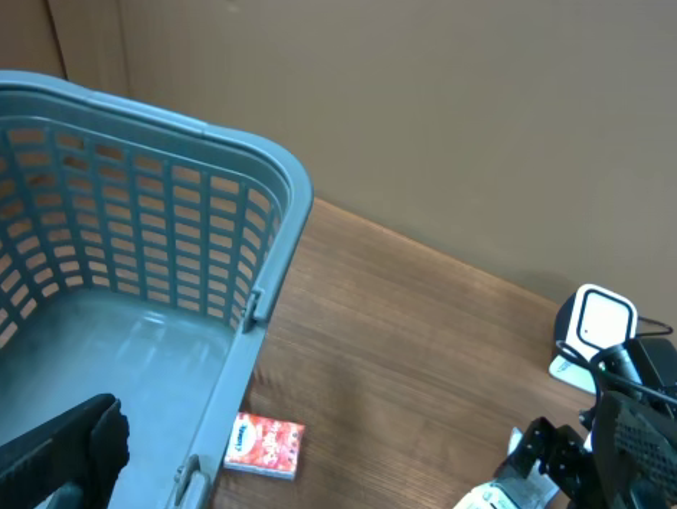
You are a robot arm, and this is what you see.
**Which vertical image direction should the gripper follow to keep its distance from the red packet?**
up

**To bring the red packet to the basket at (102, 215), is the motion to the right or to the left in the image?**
left

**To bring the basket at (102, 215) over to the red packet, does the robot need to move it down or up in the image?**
down

